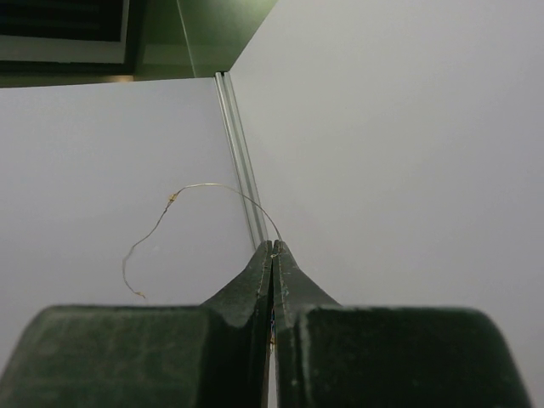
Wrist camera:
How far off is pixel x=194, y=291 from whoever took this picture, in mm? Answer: 669 mm
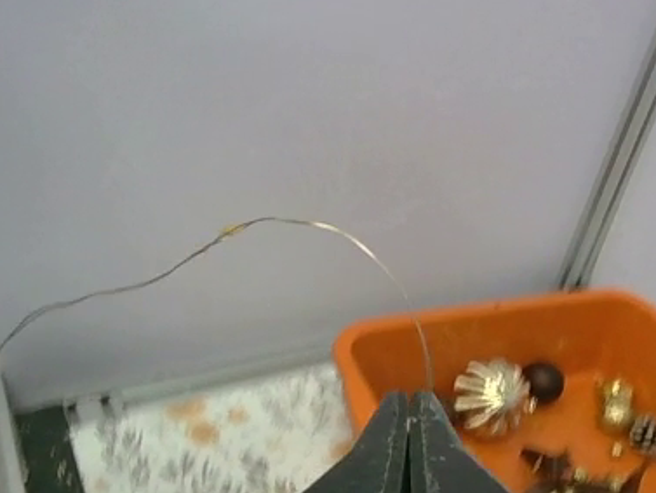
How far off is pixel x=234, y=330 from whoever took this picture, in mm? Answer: 756 mm
